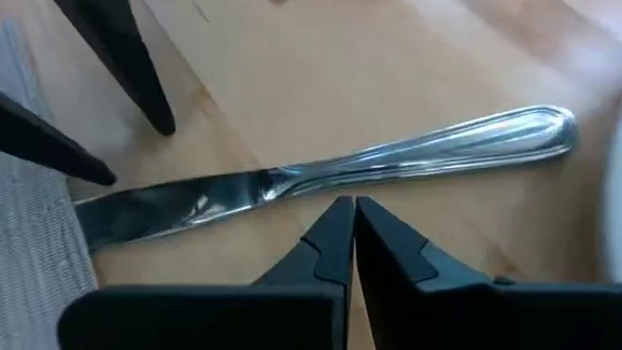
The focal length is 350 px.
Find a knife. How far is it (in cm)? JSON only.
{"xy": [341, 172], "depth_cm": 14.2}
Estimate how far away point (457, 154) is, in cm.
13.9
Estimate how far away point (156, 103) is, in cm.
13.8
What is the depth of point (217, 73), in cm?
17.1
